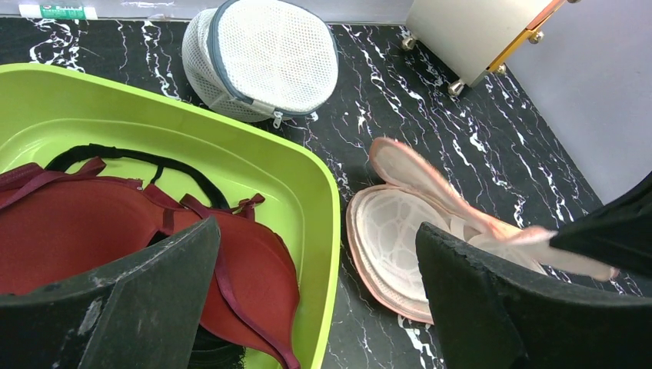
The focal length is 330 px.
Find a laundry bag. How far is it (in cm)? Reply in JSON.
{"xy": [259, 53], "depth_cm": 38.1}
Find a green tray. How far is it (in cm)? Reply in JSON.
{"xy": [66, 109], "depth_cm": 33.4}
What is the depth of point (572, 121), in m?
0.700
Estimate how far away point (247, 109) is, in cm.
39.2
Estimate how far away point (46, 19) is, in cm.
41.4
